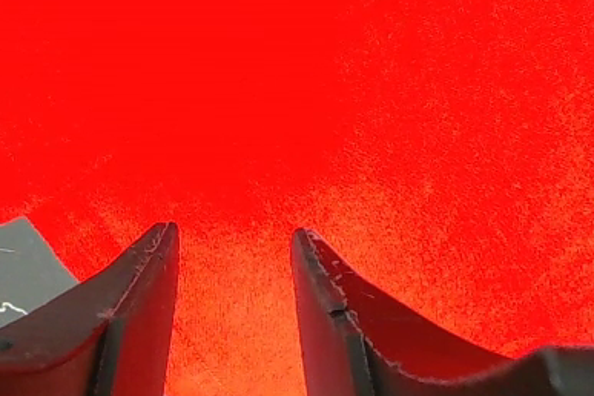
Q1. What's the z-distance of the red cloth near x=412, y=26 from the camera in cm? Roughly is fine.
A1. About 15 centimetres.

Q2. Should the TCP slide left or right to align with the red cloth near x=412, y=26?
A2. Right.

